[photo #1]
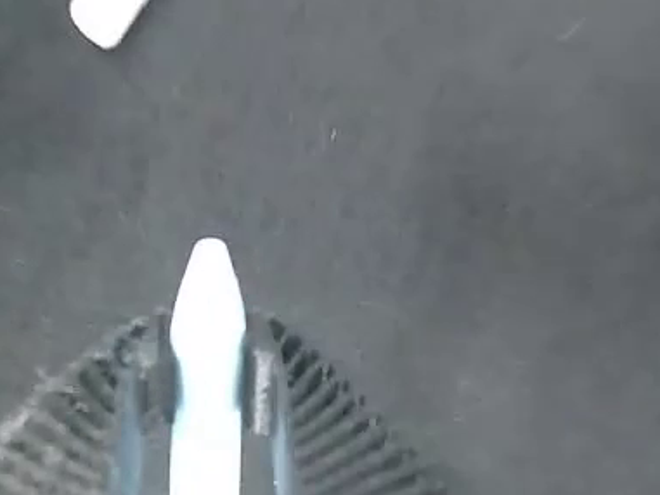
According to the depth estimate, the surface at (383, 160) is 22.4 cm from the camera.
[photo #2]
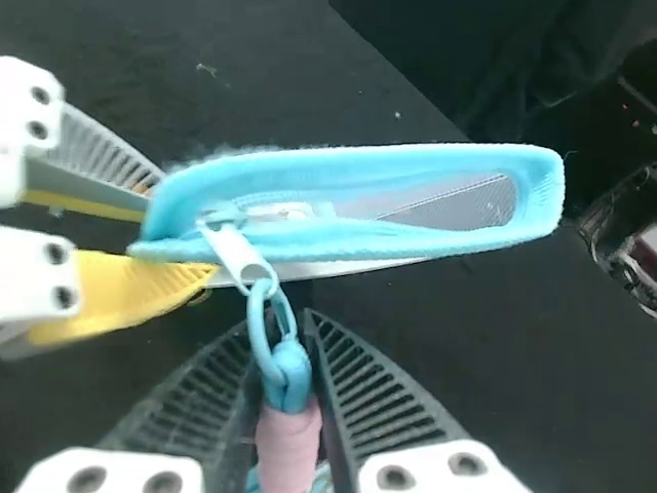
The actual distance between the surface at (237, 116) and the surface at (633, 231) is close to 139.4 cm.
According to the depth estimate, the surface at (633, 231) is 137.6 cm from the camera.
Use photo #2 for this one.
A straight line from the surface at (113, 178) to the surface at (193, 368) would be 8.1 cm long.
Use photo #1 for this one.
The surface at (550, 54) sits 22.6 cm from the camera.
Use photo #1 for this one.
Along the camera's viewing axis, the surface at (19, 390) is 22.1 cm out.
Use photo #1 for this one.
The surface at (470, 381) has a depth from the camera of 24.1 cm.
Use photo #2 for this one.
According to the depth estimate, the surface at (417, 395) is 9.7 cm from the camera.
